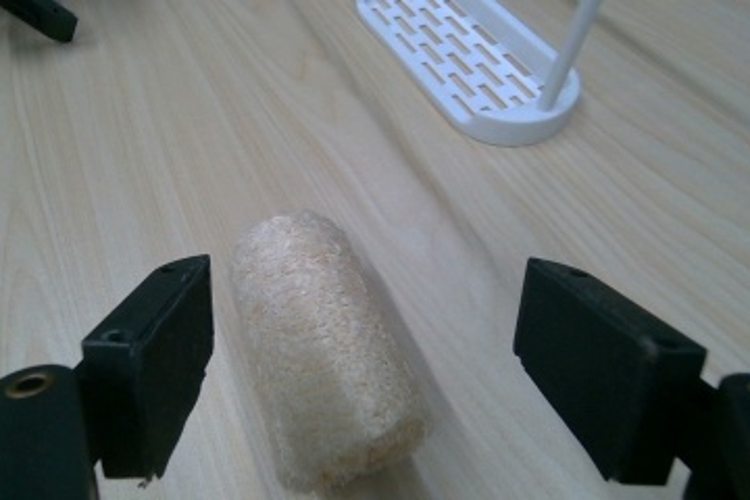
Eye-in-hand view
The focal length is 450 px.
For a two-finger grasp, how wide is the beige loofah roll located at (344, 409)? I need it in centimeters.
That'd be about 4.4 cm.
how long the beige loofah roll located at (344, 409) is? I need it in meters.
Around 0.084 m, longest side.
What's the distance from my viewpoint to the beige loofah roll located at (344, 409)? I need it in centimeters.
I'd say 12.0 cm.
